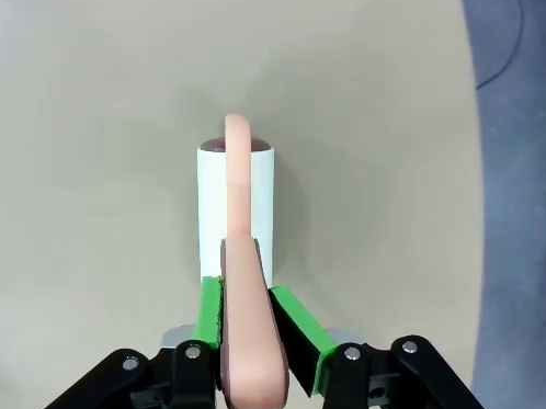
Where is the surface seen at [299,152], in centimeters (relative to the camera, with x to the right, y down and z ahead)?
(1.8, -3.4, 26.6)

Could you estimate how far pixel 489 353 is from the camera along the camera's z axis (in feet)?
3.561

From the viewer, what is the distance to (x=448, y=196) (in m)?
0.268

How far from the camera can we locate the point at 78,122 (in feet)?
0.878

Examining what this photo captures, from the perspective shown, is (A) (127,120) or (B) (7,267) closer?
(A) (127,120)

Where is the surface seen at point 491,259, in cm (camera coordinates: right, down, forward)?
(62.1, 15.9, 101.1)

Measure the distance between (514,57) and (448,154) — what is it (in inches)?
34.21

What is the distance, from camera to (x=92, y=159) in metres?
0.274

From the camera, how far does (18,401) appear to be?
13.45 inches

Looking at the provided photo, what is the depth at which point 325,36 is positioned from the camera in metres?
0.246

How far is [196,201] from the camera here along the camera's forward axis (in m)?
0.277

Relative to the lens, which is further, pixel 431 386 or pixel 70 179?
pixel 70 179

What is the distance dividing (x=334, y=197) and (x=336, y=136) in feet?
0.138

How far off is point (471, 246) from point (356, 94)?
0.469 feet

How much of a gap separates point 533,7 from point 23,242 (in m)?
1.208

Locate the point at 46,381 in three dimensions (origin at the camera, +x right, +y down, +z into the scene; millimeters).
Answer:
(-226, 180, 329)

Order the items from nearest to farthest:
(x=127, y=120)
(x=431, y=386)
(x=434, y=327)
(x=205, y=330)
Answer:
(x=431, y=386) → (x=205, y=330) → (x=127, y=120) → (x=434, y=327)

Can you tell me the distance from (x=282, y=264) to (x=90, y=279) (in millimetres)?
156

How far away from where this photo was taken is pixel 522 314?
1.047 meters

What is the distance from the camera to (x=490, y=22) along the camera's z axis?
2.785 ft

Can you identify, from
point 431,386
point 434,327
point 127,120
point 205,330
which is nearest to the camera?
point 431,386

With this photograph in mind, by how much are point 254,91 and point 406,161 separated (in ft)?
0.372
